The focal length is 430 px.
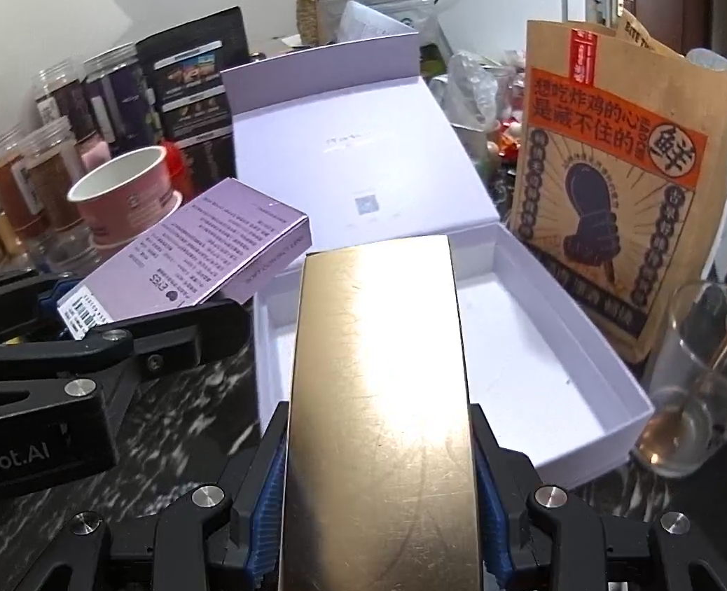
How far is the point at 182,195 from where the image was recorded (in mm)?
407

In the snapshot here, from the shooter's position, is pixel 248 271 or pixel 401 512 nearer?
pixel 401 512

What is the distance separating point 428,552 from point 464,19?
3.546 feet

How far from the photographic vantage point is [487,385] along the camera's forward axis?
0.992 feet

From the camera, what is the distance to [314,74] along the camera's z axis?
1.409 feet

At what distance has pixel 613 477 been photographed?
22.9cm

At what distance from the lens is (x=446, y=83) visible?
46.9cm

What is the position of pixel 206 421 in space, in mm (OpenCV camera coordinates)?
(-125, 99, 316)

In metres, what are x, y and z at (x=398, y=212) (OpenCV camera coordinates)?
(0.030, -0.072, 0.369)

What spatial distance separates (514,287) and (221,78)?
379mm

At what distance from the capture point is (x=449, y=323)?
0.345 feet

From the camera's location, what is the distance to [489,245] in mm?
377

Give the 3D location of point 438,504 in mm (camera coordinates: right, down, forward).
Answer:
(15, 44, 81)

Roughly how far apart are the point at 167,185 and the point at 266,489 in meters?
0.287

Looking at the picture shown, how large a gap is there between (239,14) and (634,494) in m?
0.564

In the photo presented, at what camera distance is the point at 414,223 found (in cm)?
36.4

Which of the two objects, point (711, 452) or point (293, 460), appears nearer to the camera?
point (293, 460)

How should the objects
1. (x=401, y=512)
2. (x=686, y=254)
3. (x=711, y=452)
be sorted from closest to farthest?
1. (x=401, y=512)
2. (x=711, y=452)
3. (x=686, y=254)

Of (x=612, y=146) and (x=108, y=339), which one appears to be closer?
(x=108, y=339)

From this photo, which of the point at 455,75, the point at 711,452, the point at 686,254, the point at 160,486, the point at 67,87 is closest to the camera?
the point at 711,452

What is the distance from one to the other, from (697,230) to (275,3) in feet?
2.783

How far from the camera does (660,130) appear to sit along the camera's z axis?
19.8 centimetres

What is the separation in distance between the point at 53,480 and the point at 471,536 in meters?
0.086
